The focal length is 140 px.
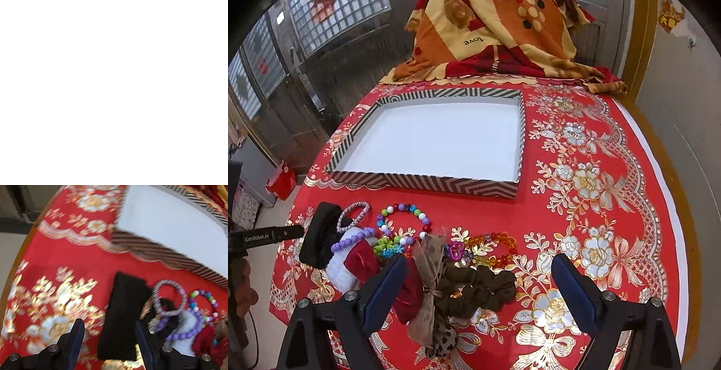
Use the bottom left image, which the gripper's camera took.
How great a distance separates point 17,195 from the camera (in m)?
0.776

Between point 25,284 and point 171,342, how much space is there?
0.675ft

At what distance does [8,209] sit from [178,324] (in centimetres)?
143.2

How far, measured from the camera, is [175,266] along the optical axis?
219 millimetres

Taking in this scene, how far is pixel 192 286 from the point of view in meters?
0.213

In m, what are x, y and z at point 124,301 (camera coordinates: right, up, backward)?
(0.012, -0.027, -0.153)

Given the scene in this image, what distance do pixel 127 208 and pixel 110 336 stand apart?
22.4cm

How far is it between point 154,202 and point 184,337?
274mm

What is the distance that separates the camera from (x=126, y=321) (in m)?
0.146

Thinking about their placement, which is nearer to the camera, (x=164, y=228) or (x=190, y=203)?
(x=164, y=228)

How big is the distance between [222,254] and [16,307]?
43.6cm

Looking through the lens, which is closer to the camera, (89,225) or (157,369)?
(157,369)

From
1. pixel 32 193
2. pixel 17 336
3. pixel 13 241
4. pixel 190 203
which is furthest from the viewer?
pixel 13 241

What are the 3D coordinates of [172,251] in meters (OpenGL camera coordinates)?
(0.085, 0.039, -0.184)

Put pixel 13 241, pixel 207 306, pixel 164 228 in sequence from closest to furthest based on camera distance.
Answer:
pixel 207 306 → pixel 164 228 → pixel 13 241

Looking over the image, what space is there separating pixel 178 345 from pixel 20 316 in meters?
0.207

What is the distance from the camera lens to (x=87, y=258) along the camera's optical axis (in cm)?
19.5

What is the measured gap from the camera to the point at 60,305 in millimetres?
166

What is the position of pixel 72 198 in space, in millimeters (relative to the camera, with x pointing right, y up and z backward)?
(-77, 156, -225)

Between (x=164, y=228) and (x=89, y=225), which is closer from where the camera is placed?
(x=89, y=225)

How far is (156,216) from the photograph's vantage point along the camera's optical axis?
250mm

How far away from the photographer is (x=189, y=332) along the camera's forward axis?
0.142 m

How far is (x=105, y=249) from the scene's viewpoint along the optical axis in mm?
205
